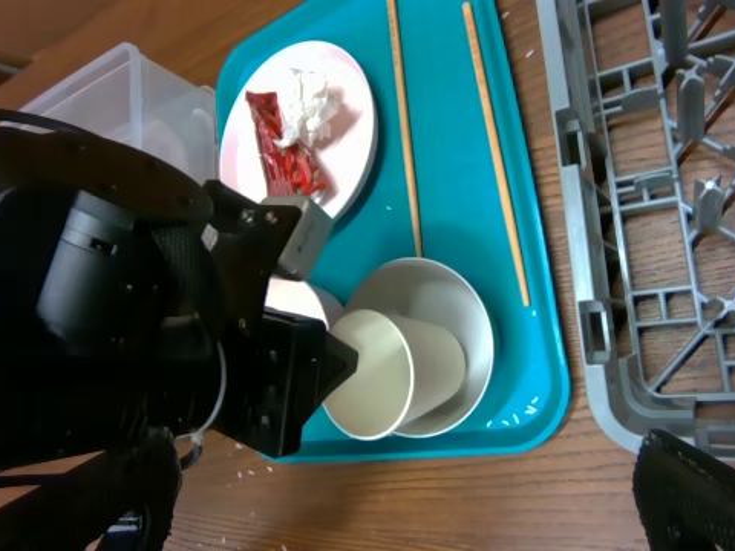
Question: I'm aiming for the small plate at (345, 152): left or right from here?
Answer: I'd say left.

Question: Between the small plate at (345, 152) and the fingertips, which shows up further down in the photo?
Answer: The fingertips are further down in the photo.

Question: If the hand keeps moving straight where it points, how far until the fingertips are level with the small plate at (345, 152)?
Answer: Still 36.4 cm.

